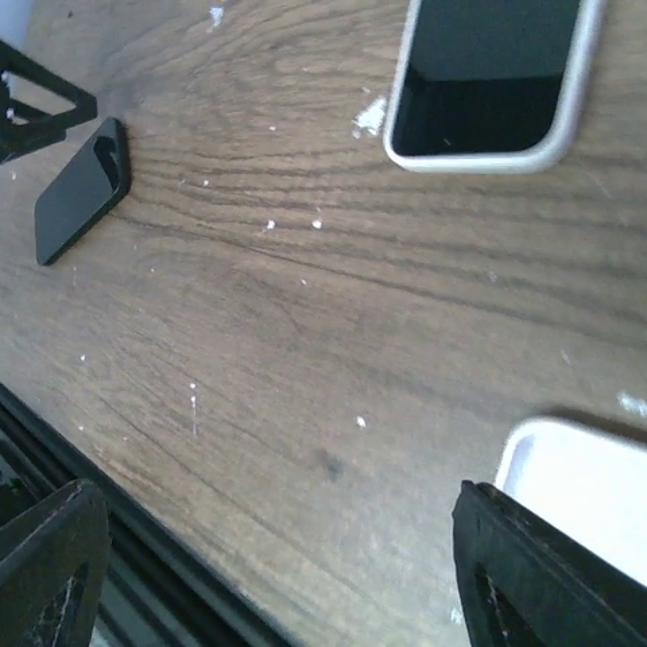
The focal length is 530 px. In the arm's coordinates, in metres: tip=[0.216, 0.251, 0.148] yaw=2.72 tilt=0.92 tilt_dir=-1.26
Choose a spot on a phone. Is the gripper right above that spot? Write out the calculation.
Phone: at (492, 74)
Spot straight below the gripper: (520, 467)
Gap right in the image ≈ 0.007 m (as if seen from straight overhead; perspective puts the point's pixel left of the landing spot)
Gap up in the image ≈ 0.150 m
Image right, in the arm's axes = (cos(yaw), sin(yaw)) = (cos(2.72), sin(2.72)) = (-0.912, 0.409)
Image up, in the arm's axes = (-sin(yaw), cos(yaw)) = (-0.409, -0.912)
Move = gap right · image right + gap up · image up = 0.007 · (-0.912, 0.409) + 0.150 · (-0.409, -0.912) = (-0.068, -0.134) m
New position = tip + move = (0.216, 0.251) + (-0.068, -0.134) = (0.148, 0.117) m
Length of the move = √((-0.068)² + (-0.134)²) = 0.150 m
Lined up (within 0.02 m)? 0.150 ≥ 0.02, so no
